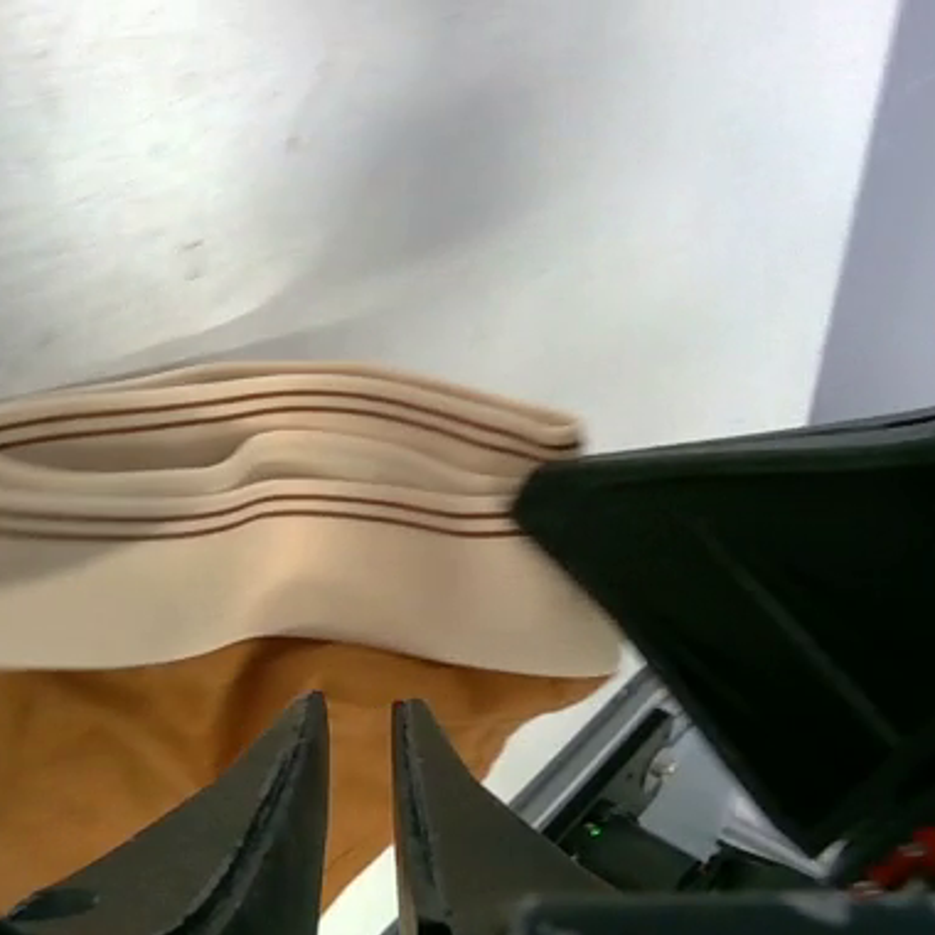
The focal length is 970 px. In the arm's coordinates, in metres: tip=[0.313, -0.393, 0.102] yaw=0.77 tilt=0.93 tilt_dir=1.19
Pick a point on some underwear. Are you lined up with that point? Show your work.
Underwear: pixel (151, 559)
Where the gripper would land if lowered vertically: (117, 580)
Error right in the image: about 0.008 m
Error up in the image: about 0.002 m
Image right, in the arm's axes = (cos(yaw), sin(yaw)) = (cos(0.77), sin(0.77)) = (0.718, 0.696)
Image up, in the arm's axes = (-sin(yaw), cos(yaw)) = (-0.696, 0.718)
Move = error right * image right + error up * image up = 0.008 * (0.718, 0.696) + 0.002 * (-0.696, 0.718) = (0.004, 0.007) m
Goal = tip + move = (0.313, -0.393) + (0.004, 0.007) = (0.317, -0.386) m
Length of the move = sqrt(0.004^2 + 0.007^2) = 0.008 m
Lined up (within 0.02 m)? 0.008 < 0.02, so yes
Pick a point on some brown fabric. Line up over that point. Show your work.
Brown fabric: pixel (43, 768)
Where the gripper would land if lowered vertically: (117, 580)
Error right in the image: about -0.017 m
Error up in the image: about -0.042 m
Image right, in the arm's axes = (cos(yaw), sin(yaw)) = (cos(0.77), sin(0.77)) = (0.718, 0.696)
Image up, in the arm's axes = (-sin(yaw), cos(yaw)) = (-0.696, 0.718)
Move = error right * image right + error up * image up = -0.017 * (0.718, 0.696) + (-0.042) * (-0.696, 0.718) = (0.017, -0.042) m
Goal = tip + move = (0.313, -0.393) + (0.017, -0.042) = (0.330, -0.435) m
Length of the move = sqrt(0.017^2 + (-0.042)^2) = 0.045 m
Lined up before the move (within 0.02 m)? 0.045 >= 0.02, so no
